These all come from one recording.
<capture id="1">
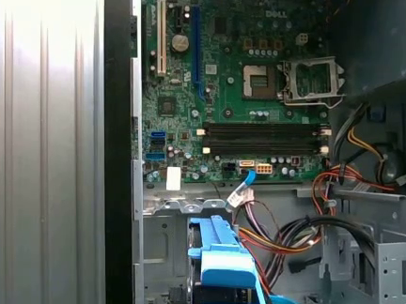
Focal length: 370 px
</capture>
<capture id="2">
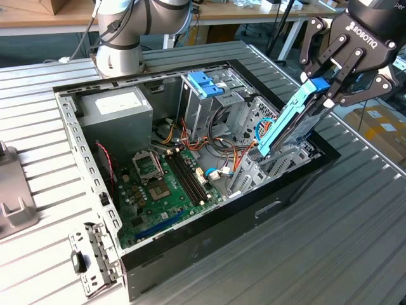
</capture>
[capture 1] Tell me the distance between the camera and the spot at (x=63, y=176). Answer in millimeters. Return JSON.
{"answer_mm": 426}
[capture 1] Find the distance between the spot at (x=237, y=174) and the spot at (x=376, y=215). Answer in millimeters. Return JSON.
{"answer_mm": 152}
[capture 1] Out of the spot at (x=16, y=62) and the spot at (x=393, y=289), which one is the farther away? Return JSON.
{"answer": "spot at (x=16, y=62)"}
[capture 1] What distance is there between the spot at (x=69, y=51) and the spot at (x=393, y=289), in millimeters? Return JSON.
{"answer_mm": 411}
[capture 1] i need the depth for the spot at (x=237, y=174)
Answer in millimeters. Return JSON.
{"answer_mm": 433}
